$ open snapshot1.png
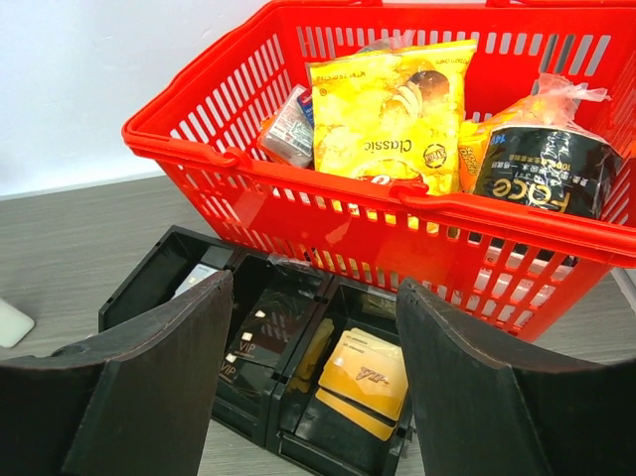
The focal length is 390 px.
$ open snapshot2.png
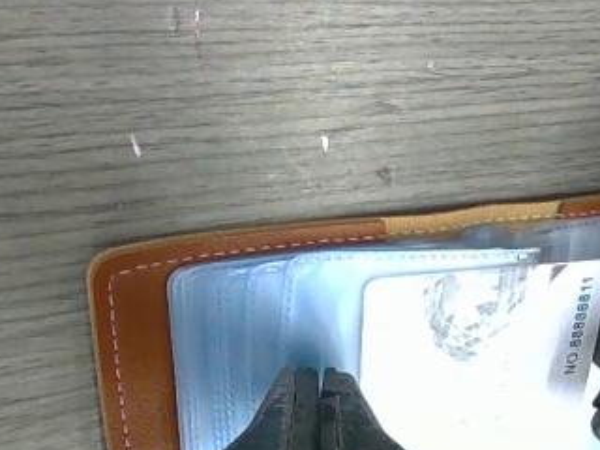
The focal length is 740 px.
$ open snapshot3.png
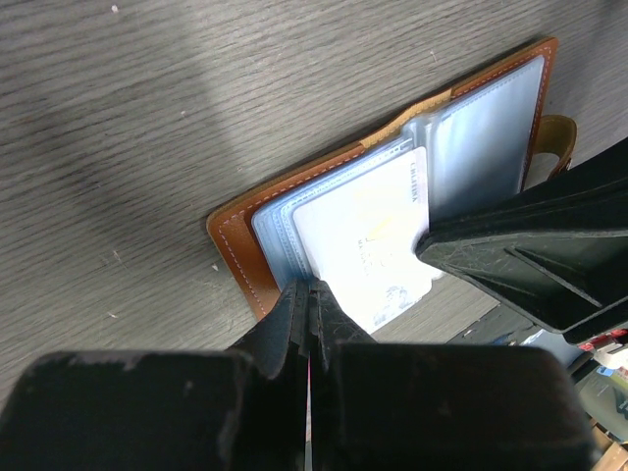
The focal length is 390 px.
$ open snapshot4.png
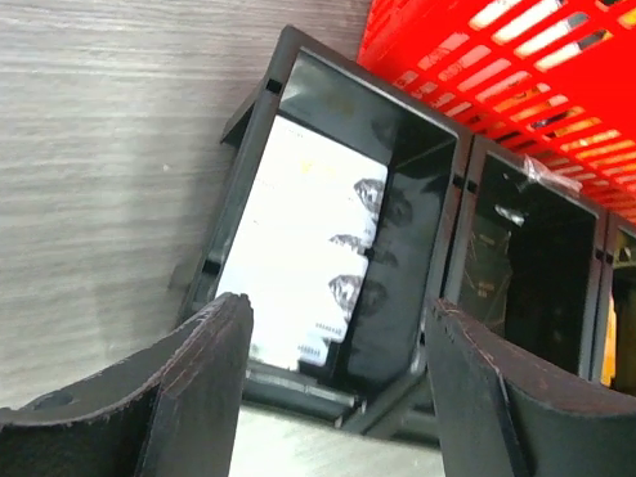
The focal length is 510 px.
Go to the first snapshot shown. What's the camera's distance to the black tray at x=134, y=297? Approx. 19in
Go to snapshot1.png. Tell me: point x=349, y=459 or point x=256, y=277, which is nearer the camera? Point x=349, y=459
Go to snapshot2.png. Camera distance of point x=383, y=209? Approx. 6in
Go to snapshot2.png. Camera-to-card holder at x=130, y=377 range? Approx. 5in
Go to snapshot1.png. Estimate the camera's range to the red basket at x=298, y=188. Approx. 12in
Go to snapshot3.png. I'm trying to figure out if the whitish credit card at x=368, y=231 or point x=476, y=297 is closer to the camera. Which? The whitish credit card at x=368, y=231
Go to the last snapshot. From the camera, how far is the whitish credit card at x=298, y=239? Approx. 12in
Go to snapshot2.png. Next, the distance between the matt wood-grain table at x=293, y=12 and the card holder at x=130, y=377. Approx. 3in
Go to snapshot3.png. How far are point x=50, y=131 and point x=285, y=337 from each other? Approx. 3in
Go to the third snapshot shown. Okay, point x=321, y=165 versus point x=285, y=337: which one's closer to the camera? Point x=285, y=337
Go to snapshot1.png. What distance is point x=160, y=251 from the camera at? Approx. 20in
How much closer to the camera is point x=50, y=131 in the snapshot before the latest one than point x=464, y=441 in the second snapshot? 4in
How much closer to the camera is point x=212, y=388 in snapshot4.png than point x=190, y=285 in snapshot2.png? 1in
